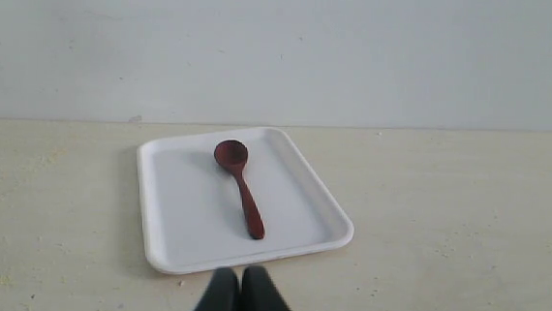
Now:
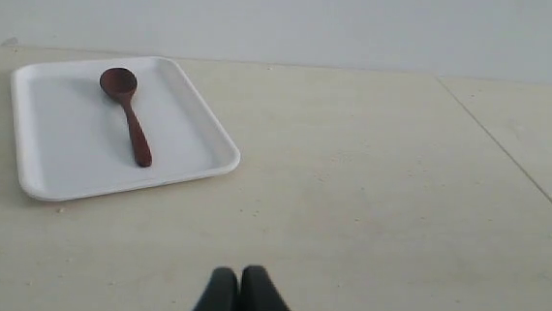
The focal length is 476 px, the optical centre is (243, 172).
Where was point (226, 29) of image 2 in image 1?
[333, 97]
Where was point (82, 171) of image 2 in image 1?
[200, 244]
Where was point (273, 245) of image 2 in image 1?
out of view
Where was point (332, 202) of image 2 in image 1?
[459, 283]
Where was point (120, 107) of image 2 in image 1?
[233, 178]
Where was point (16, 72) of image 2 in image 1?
[142, 147]
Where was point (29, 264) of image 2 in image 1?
out of view
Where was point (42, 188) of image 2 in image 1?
[165, 260]
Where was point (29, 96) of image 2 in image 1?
[152, 170]
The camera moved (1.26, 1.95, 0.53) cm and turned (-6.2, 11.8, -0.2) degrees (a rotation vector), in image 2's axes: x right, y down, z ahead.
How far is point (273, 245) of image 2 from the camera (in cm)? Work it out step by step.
Same point in image 1: out of view, so can't triangulate
Depth ≈ 38.3 cm
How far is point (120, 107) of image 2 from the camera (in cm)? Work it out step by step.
Same point in image 1: (233, 178)
Lens distortion: small
Without the rotation = (233, 178) rotated by (6.2, -11.8, 0.2) degrees = (133, 125)
Parallax in y = 125 - 107 = 18 px
Pixels from centre = 125 - 172 = -47 px
Depth = (focal length · move down - pixels from centre · move ahead) / parallax = (476 · 1.95 - (-47) · 0.53) / 18 = (928.2 - (-24.91)) / 18 = 953.11 / 18 = 53.0 cm
